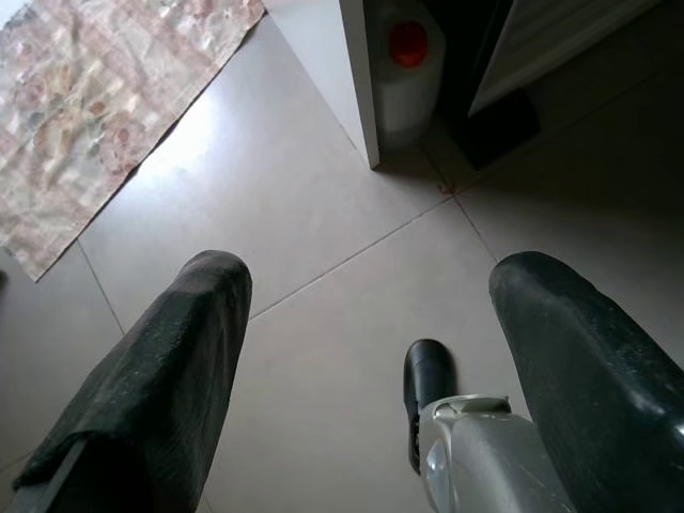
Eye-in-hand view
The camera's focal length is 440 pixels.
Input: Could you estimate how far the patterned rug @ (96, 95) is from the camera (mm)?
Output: About 768 millimetres.
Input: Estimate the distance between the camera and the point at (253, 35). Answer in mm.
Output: About 734 millimetres.
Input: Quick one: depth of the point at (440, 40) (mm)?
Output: About 464 millimetres.
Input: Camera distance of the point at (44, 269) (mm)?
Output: About 760 millimetres.
